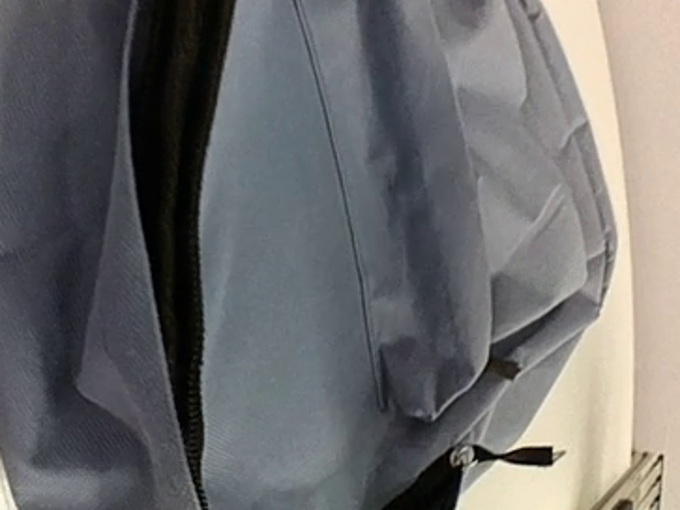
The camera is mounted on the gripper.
[request] Which is the more distant of the spot at pixel (566,201) and the spot at pixel (645,349)?
[reply] the spot at pixel (645,349)
[request] Tell me whether the spot at pixel (534,164) is closer to the camera than the spot at pixel (581,70). True or false?
[reply] true
[request] How far away does the spot at pixel (422,327) sit from the point where this was shot?
[reply] 311 millimetres
